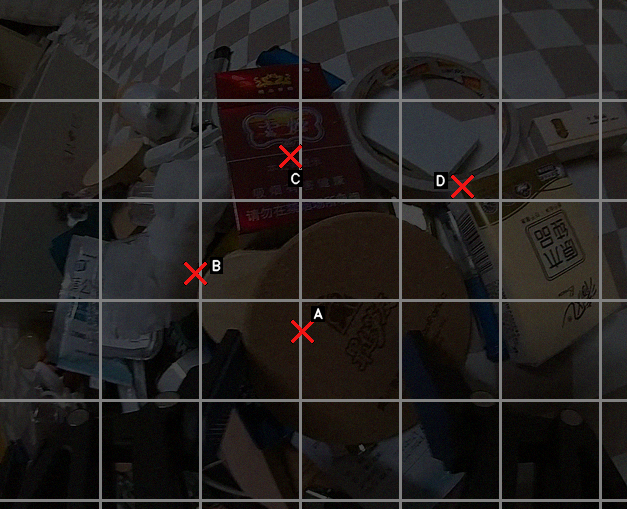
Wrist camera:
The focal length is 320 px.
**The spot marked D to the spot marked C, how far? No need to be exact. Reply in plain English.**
As the crow flies, the spot marked D to the spot marked C is 0.07 meters.

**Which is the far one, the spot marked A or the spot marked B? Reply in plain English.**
Of the spot marked A and the spot marked B, the more distant from the viewpoint is the spot marked B.

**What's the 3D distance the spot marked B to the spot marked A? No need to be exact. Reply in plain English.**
The distance of the spot marked B from the spot marked A is about 0.06 meters.

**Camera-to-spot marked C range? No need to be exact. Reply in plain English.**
From the viewpoint of this photo, the spot marked C is 0.13 meters away.

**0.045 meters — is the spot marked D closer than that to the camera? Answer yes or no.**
no

